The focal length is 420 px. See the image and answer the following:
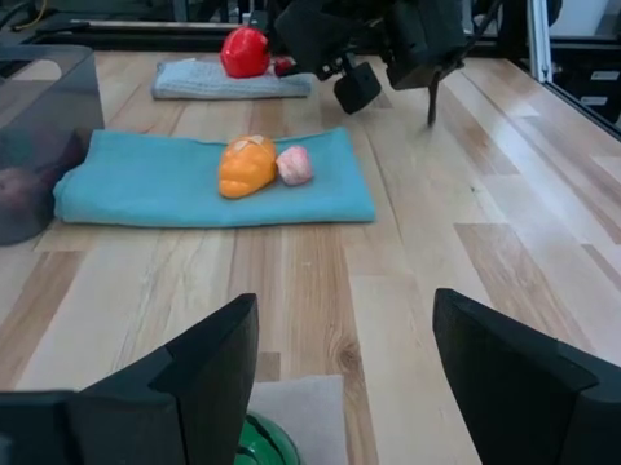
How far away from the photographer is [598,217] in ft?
1.126

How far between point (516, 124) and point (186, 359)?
507mm

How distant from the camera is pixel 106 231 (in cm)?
30.2

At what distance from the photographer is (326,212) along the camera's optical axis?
0.316m

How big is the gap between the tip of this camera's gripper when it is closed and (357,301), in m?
0.156

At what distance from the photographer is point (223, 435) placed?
0.250 ft

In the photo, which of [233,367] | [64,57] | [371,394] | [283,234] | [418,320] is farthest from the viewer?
[64,57]

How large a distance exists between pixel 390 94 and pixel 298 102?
0.120m

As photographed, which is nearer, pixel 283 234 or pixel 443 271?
pixel 443 271

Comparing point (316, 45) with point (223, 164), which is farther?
point (316, 45)

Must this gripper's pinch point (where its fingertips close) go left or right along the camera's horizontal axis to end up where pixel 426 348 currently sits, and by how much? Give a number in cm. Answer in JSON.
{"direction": "right", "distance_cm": 5.7}

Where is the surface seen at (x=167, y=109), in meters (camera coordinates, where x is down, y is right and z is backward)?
(-0.141, -0.164, -0.477)

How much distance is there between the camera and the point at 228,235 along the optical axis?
305 millimetres

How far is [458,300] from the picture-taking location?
0.098 meters

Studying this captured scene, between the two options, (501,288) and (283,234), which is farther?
(283,234)

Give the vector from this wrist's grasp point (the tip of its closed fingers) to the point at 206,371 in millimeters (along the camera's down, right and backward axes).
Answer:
(2, -26, 42)

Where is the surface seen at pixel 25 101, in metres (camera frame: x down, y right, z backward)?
(-0.129, -0.280, -0.404)

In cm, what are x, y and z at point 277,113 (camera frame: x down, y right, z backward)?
(-13.6, -3.8, -47.9)

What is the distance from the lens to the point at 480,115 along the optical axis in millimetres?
497

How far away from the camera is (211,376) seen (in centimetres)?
7.0

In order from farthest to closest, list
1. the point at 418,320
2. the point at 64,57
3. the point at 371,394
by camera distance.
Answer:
the point at 64,57 > the point at 418,320 > the point at 371,394

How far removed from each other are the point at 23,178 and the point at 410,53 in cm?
30.5

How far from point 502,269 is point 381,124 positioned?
0.760 feet

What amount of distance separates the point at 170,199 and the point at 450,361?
0.267 metres

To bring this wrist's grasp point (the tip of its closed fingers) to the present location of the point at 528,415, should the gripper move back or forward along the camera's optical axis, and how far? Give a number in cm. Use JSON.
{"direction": "back", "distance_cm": 4.1}

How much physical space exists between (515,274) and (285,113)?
1.002 feet

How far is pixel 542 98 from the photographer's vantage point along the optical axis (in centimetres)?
54.6
